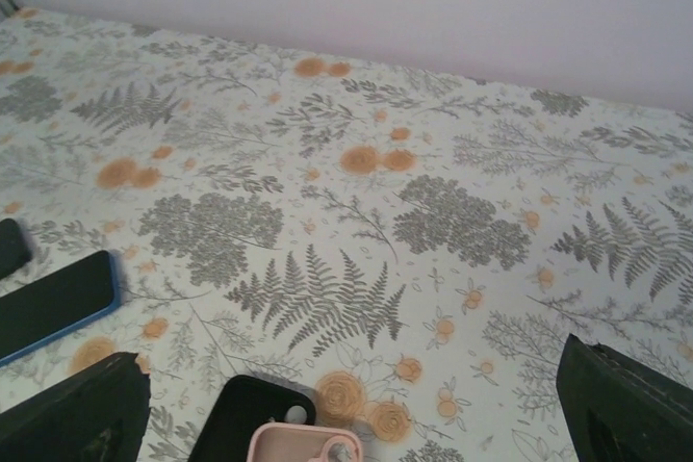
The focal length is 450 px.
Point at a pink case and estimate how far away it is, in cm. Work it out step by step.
Position in the image: (284, 441)
Opposite edges: (251, 442), (360, 442)
Span in the image = 360 − 251 = 109 px
Physical span ≈ 7.4 cm
Depth = focal length × physical span / span in the image = 450 × 7.4 / 109 = 30.6 cm
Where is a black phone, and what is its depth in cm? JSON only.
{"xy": [254, 402], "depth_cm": 33.5}
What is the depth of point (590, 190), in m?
0.412
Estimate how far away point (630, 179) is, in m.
0.413
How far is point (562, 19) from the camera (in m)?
0.435
